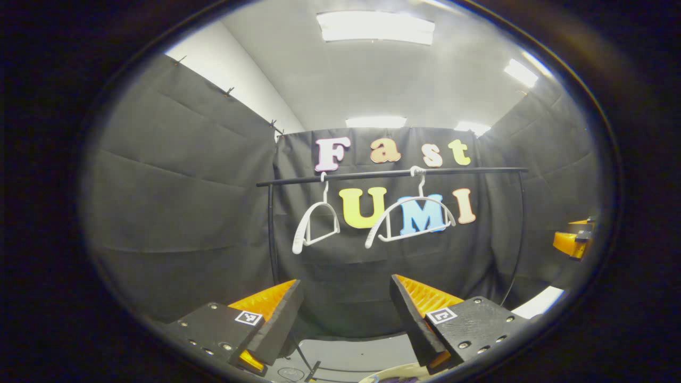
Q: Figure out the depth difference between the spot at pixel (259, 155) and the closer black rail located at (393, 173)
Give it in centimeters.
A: 72.1
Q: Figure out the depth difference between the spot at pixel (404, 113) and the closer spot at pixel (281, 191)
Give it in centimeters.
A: 126.3
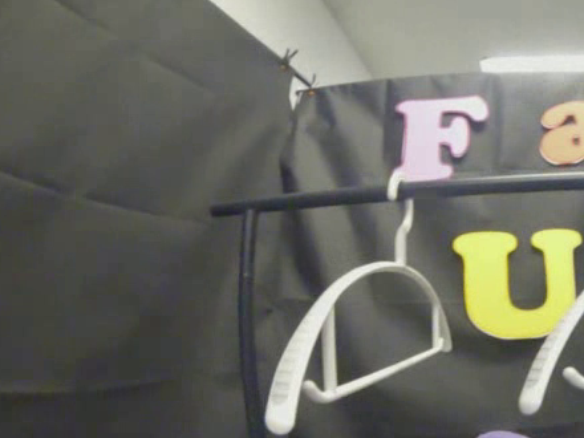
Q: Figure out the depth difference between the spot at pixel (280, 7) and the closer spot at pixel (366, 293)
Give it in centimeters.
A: 79.1
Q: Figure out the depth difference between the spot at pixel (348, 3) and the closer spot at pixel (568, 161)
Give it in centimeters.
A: 138.3
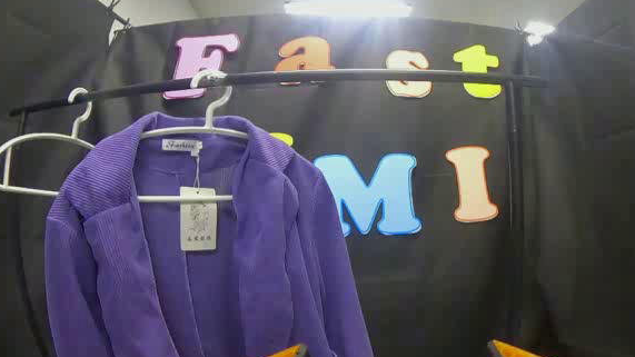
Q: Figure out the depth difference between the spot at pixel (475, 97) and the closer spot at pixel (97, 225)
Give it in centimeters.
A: 86.0
